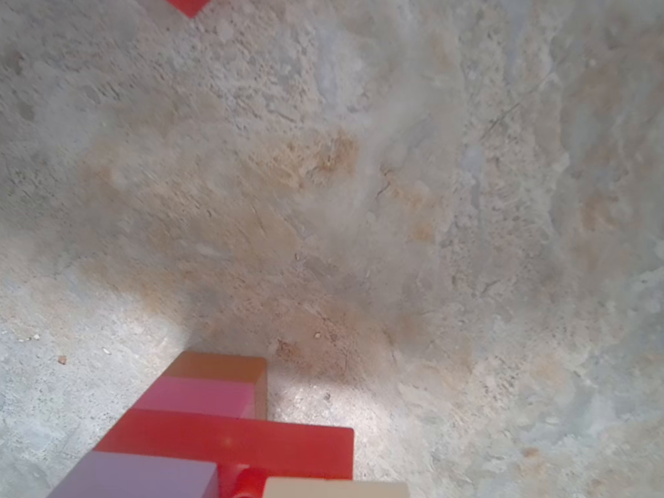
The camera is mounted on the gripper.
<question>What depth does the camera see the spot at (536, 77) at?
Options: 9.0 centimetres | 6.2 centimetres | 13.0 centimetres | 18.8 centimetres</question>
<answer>13.0 centimetres</answer>
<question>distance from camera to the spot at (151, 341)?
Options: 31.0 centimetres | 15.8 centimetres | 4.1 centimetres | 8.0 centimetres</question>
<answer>15.8 centimetres</answer>
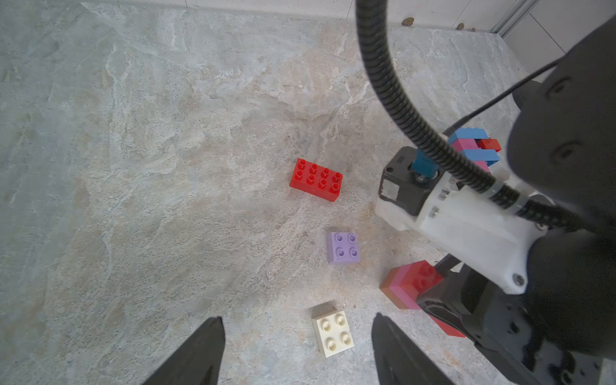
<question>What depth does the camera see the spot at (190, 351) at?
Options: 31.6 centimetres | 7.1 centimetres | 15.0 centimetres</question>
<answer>7.1 centimetres</answer>
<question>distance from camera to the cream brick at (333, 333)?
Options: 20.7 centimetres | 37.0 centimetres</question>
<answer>20.7 centimetres</answer>
